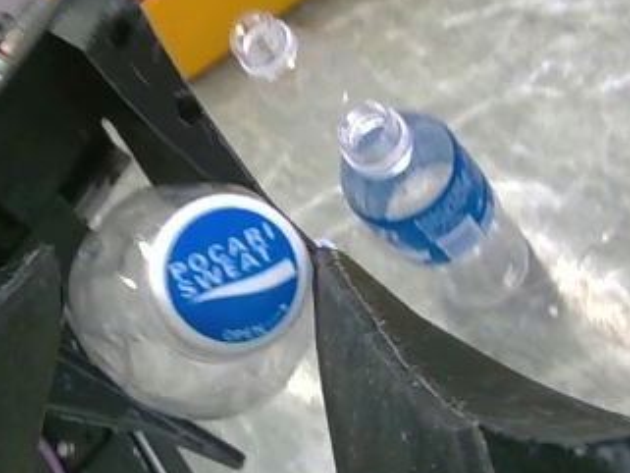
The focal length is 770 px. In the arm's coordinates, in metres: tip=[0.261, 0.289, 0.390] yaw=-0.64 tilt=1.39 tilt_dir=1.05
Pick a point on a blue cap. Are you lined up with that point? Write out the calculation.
Blue cap: at (228, 265)
Spot straight below the gripper: (183, 268)
Gap right in the image ≈ 0.013 m
Gap up in the image ≈ -0.003 m
Image right, in the arm's axes = (cos(yaw), sin(yaw)) = (cos(-0.64), sin(-0.64)) = (0.802, -0.597)
Image up, in the arm's axes = (-sin(yaw), cos(yaw)) = (0.597, 0.802)
Move = gap right * image right + gap up * image up = 0.013 * (0.802, -0.597) + (-0.003) * (0.597, 0.802) = (0.009, -0.010) m
Goal = tip + move = (0.261, 0.289) + (0.009, -0.010) = (0.270, 0.279) m
Length of the move = sqrt(0.009^2 + (-0.010)^2) = 0.013 m
Lined up (within 0.02 m)? 0.013 < 0.02, so yes
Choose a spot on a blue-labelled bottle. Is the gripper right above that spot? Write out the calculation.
Blue-labelled bottle: at (413, 181)
Spot straight below the gripper: (183, 268)
Gap right in the image ≈ -0.013 m (measured in the arm's xy plane; from this camera angle, the point appears right of the landing spot)
Gap up in the image ≈ 0.113 m
Image right, in the arm's axes = (cos(yaw), sin(yaw)) = (cos(-0.64), sin(-0.64)) = (0.802, -0.597)
Image up, in the arm's axes = (-sin(yaw), cos(yaw)) = (0.597, 0.802)
Move = gap right * image right + gap up * image up = -0.013 * (0.802, -0.597) + 0.113 * (0.597, 0.802) = (0.057, 0.098) m
Goal = tip + move = (0.261, 0.289) + (0.057, 0.098) = (0.318, 0.387) m
Length of the move = sqrt(0.057^2 + 0.098^2) = 0.113 m
Lined up (within 0.02 m)? 0.113 >= 0.02, so no
